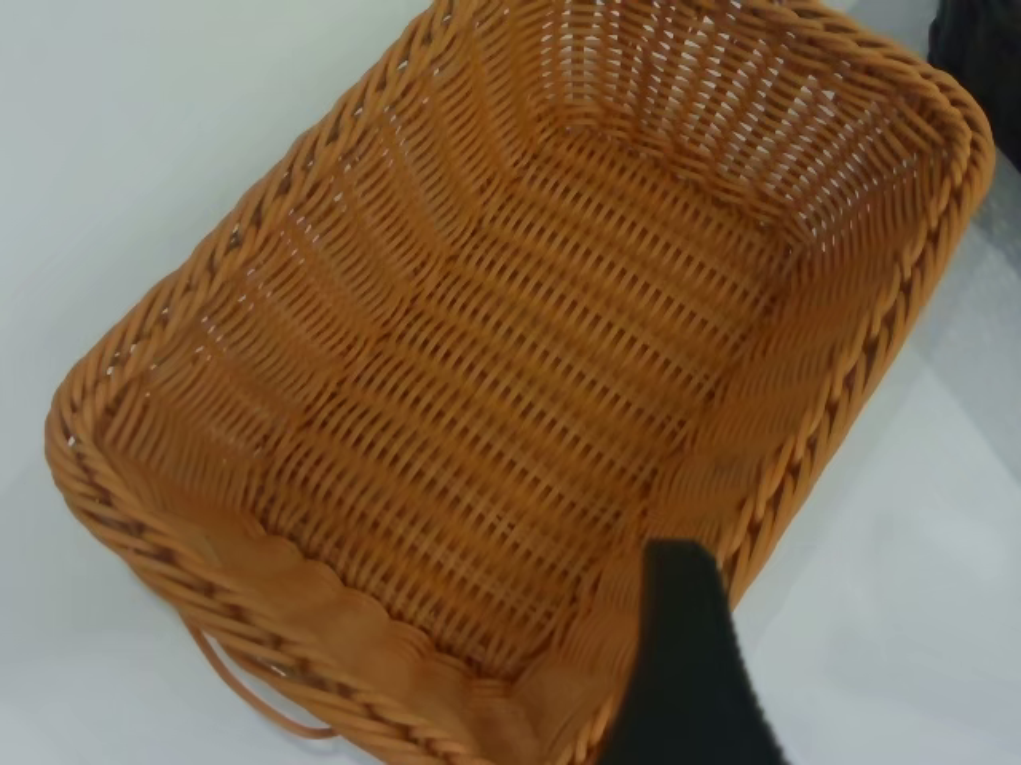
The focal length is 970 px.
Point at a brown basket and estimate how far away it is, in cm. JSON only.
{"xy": [525, 368], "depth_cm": 43.8}
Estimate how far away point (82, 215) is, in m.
0.484
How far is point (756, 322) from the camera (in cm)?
44.1
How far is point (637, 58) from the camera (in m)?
0.449
